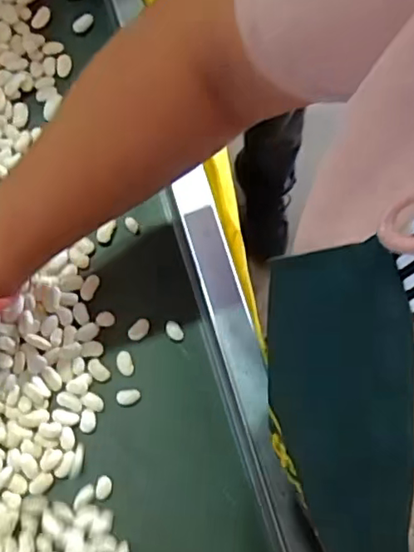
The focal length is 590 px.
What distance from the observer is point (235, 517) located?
1.426 feet

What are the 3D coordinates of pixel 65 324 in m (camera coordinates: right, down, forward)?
(-0.119, 0.042, 0.482)

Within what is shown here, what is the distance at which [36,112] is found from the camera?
54.7 cm

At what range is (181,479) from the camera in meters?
0.45

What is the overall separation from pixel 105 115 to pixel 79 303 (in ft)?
0.61

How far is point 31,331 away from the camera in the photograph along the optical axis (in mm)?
473

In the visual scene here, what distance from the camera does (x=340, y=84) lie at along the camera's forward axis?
30.6cm

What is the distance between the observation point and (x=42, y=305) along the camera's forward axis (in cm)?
48.2

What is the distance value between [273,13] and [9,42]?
1.161ft

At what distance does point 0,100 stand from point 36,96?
0.03 metres

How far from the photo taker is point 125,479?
445mm

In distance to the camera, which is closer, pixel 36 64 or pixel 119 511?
pixel 119 511

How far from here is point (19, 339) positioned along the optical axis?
0.47 meters

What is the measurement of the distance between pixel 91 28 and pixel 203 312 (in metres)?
0.29

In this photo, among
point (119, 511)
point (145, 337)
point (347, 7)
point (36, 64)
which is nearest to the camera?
point (347, 7)

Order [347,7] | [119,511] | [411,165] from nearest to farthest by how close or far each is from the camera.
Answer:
[411,165] < [347,7] < [119,511]

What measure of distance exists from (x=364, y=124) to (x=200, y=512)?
0.32m

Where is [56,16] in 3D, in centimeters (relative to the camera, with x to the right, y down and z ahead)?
(-14.4, -24.0, 58.1)

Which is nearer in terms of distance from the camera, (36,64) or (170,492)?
(170,492)

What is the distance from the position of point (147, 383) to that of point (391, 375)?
0.920ft

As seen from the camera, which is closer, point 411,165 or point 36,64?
point 411,165

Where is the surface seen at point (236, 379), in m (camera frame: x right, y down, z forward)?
(0.023, 0.086, 0.474)

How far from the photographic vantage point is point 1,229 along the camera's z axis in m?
0.37
